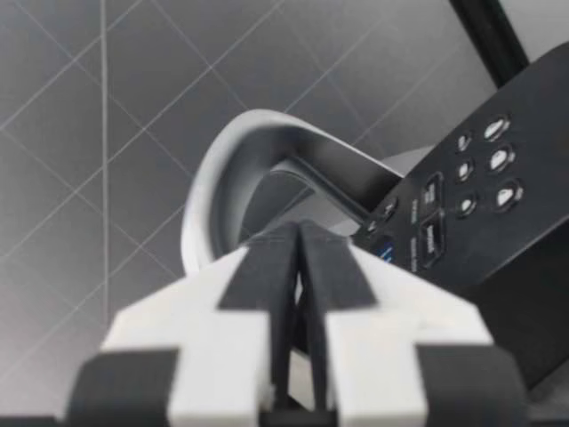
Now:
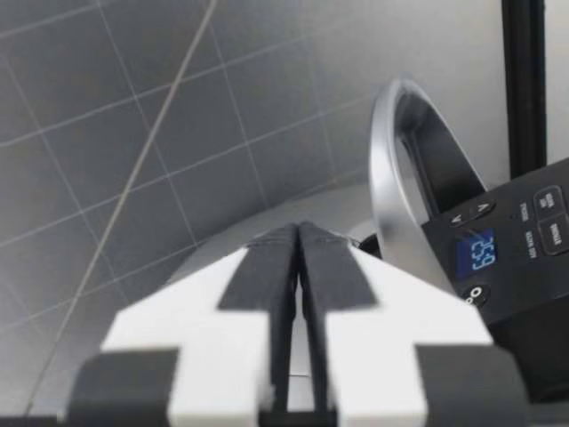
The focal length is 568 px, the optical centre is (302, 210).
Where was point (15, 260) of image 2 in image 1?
[41, 367]
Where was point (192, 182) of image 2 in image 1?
[168, 242]
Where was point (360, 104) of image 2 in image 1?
[305, 100]
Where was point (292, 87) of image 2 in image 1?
[224, 117]
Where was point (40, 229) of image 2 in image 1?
[49, 335]
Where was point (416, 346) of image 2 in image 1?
on the gripper
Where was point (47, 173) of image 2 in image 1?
[31, 287]
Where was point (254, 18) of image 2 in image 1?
[155, 71]
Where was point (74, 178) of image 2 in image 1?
[57, 282]
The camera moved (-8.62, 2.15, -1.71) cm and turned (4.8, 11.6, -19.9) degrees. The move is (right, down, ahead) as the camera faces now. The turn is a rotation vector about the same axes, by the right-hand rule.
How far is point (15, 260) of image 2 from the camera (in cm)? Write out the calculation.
In image 1: (41, 367)
Lens distortion: small
Corrected for the turn = (41, 367) rotated by (-4.8, -11.6, 19.9) degrees = (-177, 307)
Disparity in x = -177 − 15 = -192 px
Pixels from centre = -177 − 302 = -479 px
Depth = (focal length × move right − pixels from centre × move ahead) ÷ disparity = (568 × (-8.62) − (-479) × (-1.71)) ÷ (-192) = (-4896.16 − 819.09) ÷ (-192) = -5715.25 ÷ (-192) = 29.8 cm
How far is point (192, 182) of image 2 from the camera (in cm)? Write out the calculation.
In image 1: (168, 242)
Lens distortion: small
Corrected for the turn = (168, 242) rotated by (-4.8, -11.6, 19.9) degrees = (28, 221)
Disparity in x = 28 − 192 = -164 px
Pixels from centre = 28 − 302 = -274 px
Depth = (focal length × move right − pixels from centre × move ahead) ÷ disparity = (568 × (-8.62) − (-274) × (-1.71)) ÷ (-164) = (-4896.16 − 468.54) ÷ (-164) = -5364.7 ÷ (-164) = 32.7 cm
